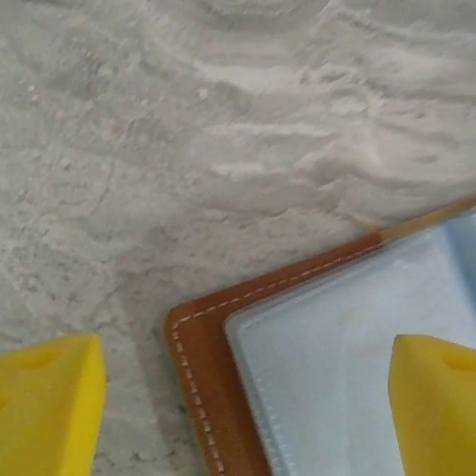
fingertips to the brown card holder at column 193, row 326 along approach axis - 2.7 cm
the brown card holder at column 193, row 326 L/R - left
